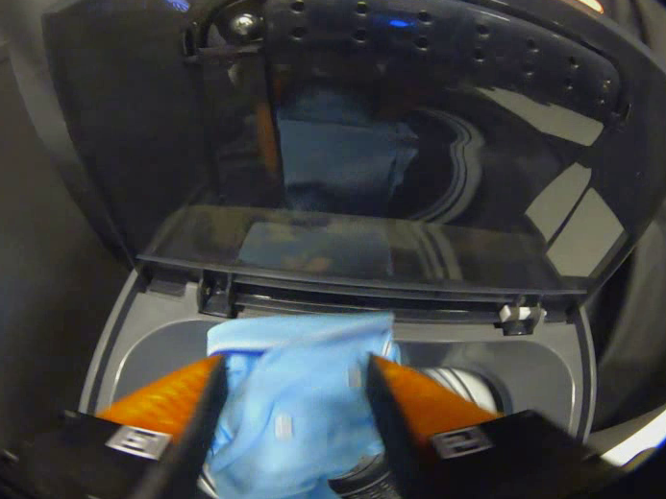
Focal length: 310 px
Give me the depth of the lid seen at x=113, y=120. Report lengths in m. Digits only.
0.123
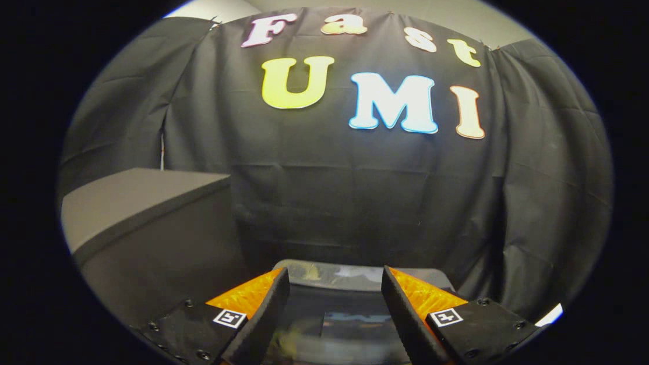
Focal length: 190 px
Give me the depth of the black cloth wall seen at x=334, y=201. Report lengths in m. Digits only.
0.773
